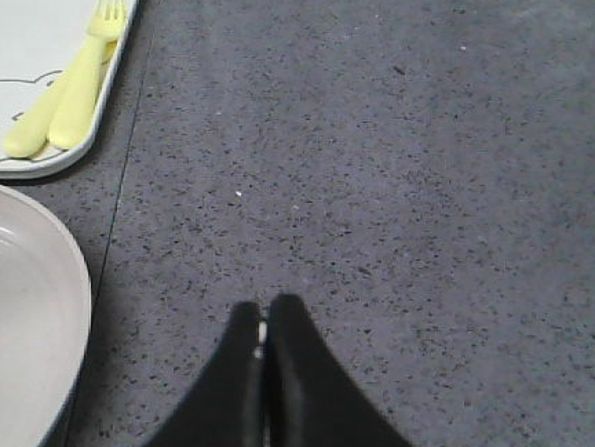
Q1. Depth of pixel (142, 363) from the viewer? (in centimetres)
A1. 29.0 centimetres

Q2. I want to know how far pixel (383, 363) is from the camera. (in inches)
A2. 11.5 inches

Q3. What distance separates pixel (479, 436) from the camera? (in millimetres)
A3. 271 millimetres

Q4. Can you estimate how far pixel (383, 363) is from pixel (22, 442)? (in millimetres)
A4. 144 millimetres

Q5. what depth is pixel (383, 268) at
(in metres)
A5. 0.328 metres

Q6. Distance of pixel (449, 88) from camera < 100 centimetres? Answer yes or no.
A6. Yes

